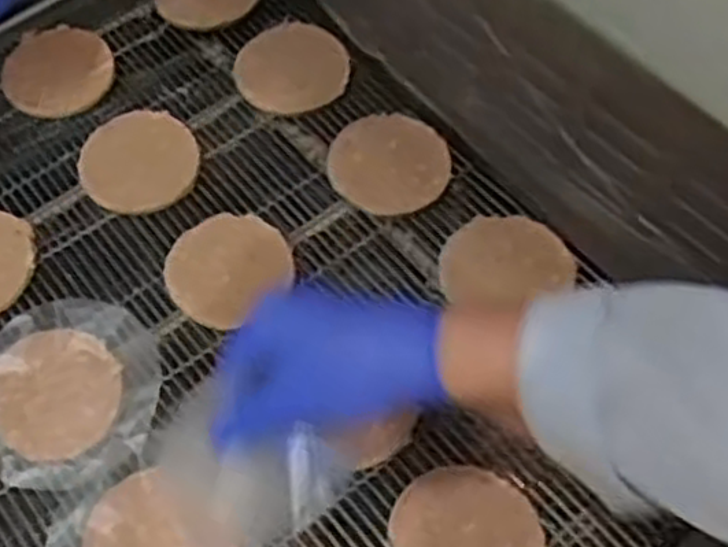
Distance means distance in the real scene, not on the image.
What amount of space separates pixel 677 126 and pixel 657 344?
119 mm

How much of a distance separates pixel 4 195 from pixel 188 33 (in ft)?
0.649

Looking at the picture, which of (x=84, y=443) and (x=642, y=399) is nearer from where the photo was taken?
(x=642, y=399)

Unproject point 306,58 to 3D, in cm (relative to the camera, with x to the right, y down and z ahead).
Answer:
(-4.4, -16.4, 72.9)

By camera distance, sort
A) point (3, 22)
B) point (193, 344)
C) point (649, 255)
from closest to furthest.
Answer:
1. point (649, 255)
2. point (193, 344)
3. point (3, 22)

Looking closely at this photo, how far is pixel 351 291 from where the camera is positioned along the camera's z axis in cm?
63.3

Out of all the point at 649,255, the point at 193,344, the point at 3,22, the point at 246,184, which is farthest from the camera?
the point at 3,22

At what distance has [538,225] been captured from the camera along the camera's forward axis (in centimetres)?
62.9

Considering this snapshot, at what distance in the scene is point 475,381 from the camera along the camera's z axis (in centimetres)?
42.8

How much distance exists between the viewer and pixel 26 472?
0.561m

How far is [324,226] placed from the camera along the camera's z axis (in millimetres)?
652

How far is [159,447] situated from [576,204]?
28.3cm

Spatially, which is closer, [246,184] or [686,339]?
[686,339]

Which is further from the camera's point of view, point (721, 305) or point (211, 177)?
point (211, 177)

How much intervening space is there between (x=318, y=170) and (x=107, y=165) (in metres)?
0.151

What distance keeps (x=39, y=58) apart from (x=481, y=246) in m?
0.380

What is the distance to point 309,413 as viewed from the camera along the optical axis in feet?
1.554

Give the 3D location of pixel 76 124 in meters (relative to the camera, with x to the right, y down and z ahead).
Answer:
(-0.213, -0.111, 0.702)

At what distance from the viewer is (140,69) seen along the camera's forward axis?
2.411 ft

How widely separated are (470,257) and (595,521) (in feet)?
0.597

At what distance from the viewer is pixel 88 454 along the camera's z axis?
56.4 centimetres

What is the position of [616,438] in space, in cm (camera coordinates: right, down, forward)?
(10.5, 6.9, 39.9)

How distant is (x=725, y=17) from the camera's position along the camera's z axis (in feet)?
1.395
